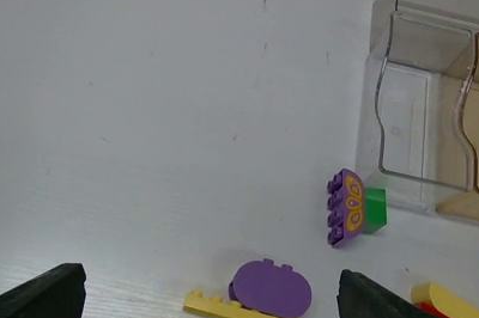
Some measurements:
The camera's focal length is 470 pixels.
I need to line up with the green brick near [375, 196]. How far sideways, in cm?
13.0 cm to the right.
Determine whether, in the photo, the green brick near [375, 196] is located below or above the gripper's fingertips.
Above.
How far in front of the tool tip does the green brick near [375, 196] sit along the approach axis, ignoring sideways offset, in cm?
19.2 cm.
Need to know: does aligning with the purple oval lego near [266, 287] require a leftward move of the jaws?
No.
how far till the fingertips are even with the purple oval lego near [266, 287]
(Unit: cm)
11.3 cm.
